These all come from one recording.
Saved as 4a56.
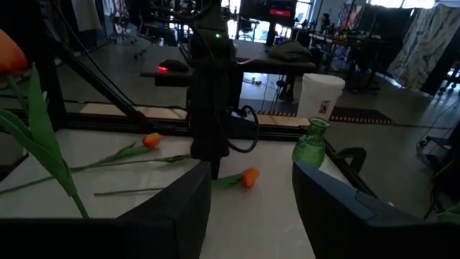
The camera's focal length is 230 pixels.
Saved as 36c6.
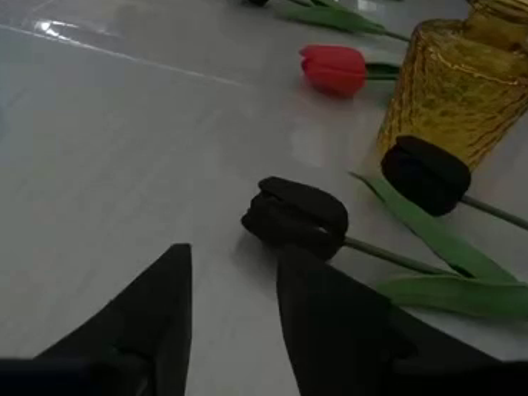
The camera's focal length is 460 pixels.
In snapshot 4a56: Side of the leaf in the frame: left.
